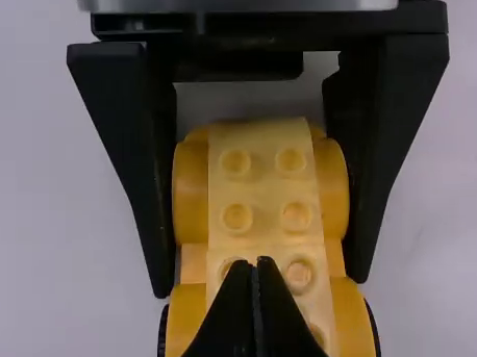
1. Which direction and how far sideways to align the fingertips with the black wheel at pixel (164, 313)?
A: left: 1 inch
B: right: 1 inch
A
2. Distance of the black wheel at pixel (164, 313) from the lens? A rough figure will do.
5 inches
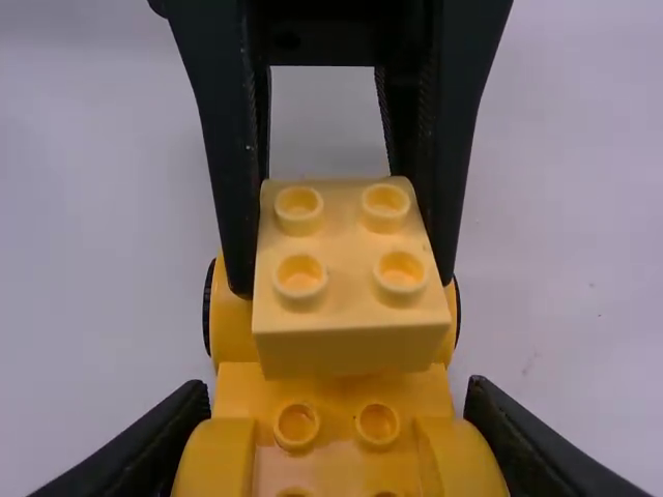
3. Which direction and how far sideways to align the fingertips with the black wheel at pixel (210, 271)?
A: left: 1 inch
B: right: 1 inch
A
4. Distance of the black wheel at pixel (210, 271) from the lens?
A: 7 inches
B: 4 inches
B
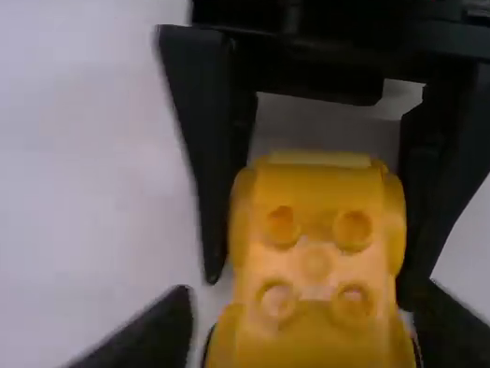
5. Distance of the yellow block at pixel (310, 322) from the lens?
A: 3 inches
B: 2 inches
A
